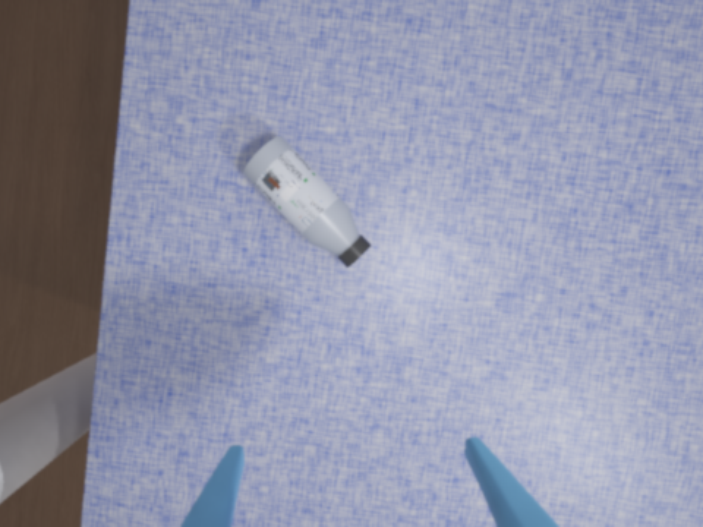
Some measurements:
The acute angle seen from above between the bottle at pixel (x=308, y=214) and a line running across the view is 47 degrees.
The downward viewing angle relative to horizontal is 85 degrees.
